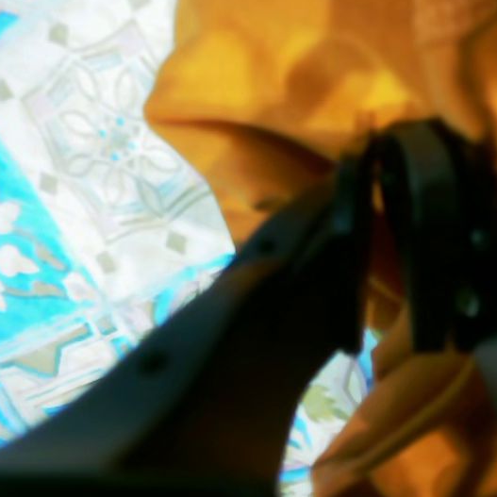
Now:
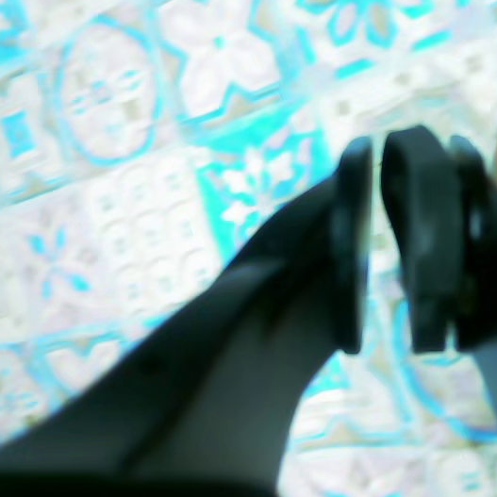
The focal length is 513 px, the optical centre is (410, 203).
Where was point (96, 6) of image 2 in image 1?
out of view
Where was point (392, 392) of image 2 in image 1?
hidden
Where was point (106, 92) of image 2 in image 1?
out of view
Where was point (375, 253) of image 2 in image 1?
[106, 278]
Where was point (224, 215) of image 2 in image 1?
out of view
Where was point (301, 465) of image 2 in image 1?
out of view
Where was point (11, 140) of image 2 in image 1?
out of view
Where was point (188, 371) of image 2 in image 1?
on the gripper
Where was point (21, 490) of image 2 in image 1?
on the gripper
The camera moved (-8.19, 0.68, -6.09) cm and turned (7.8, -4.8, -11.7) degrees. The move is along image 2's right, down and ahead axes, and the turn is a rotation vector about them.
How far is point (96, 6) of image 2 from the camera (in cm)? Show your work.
Same point in image 1: out of view, so can't triangulate
Depth by eye: about 30.8 cm
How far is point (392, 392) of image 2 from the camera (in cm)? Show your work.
Same point in image 1: hidden, so can't triangulate
Depth by eye: about 25.1 cm
